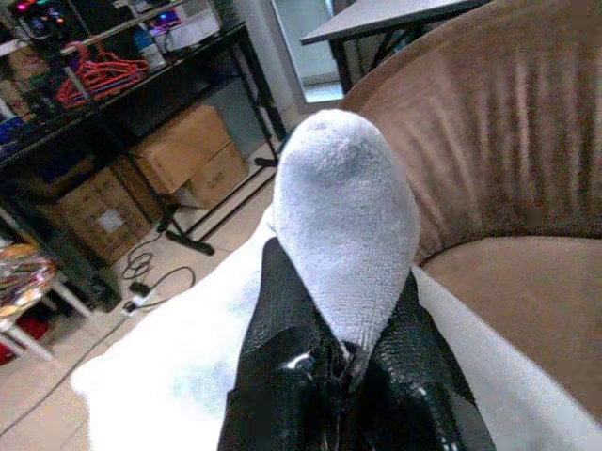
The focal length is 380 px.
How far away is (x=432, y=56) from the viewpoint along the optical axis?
630mm

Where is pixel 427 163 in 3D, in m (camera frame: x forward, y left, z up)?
(0.634, -0.212, 0.098)

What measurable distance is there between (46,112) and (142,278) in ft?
2.462

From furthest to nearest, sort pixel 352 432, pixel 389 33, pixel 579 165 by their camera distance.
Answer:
pixel 389 33
pixel 579 165
pixel 352 432

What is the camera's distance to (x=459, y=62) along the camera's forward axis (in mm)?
614

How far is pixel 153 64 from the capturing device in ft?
5.205

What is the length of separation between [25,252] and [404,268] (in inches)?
66.23

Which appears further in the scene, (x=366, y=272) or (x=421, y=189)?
(x=421, y=189)

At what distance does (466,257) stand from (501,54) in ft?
1.098

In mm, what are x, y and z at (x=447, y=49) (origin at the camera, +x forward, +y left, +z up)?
(624, -242, 284)

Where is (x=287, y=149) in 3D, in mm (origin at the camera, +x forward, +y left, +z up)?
(66, 2, 13)

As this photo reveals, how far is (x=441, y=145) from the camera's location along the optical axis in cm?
63.0

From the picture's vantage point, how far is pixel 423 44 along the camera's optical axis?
649 mm

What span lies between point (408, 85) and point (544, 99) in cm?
20.1

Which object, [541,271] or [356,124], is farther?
[541,271]

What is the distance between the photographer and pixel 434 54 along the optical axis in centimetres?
63.1

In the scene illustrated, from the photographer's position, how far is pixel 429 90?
2.044 feet

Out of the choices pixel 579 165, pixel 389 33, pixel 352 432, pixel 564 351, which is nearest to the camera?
pixel 352 432

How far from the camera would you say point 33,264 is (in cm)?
137.5

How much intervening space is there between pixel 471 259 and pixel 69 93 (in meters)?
1.408

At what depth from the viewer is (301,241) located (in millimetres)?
67

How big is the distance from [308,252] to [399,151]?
59.1cm

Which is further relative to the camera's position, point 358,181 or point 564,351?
point 564,351
